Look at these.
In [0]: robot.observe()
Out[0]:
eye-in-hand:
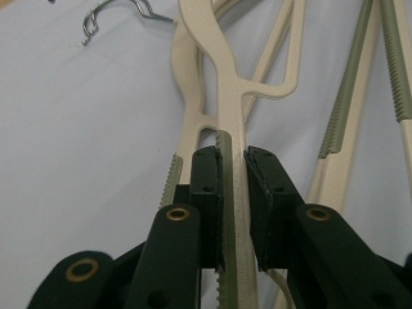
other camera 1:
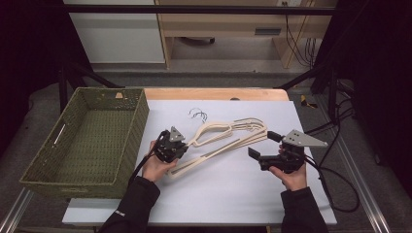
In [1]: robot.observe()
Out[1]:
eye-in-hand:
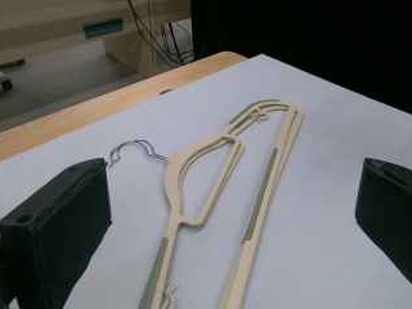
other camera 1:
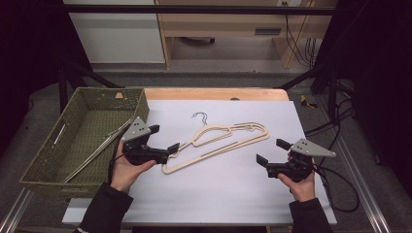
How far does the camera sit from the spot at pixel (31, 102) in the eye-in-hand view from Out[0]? about 19.1 cm
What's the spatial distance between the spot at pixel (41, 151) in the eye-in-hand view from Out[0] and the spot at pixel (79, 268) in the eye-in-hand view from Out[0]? about 13.9 cm
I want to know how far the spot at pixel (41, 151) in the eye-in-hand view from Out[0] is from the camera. about 17.2 cm
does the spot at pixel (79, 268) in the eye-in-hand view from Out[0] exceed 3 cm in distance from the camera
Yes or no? yes
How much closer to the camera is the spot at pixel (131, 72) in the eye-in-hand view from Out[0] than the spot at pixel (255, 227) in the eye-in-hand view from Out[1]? 9.3 cm
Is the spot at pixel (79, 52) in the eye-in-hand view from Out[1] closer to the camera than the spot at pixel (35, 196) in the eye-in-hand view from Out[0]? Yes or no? no
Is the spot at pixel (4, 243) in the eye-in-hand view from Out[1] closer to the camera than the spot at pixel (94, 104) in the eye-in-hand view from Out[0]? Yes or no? yes
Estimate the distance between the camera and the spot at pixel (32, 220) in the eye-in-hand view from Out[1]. about 6.0 cm
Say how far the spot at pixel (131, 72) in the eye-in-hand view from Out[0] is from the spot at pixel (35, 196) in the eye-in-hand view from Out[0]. about 10.0 cm
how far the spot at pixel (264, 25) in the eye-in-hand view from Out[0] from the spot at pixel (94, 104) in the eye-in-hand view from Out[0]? about 13.3 cm
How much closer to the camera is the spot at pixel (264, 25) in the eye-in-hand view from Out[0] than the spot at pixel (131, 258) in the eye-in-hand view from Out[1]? 5.8 cm
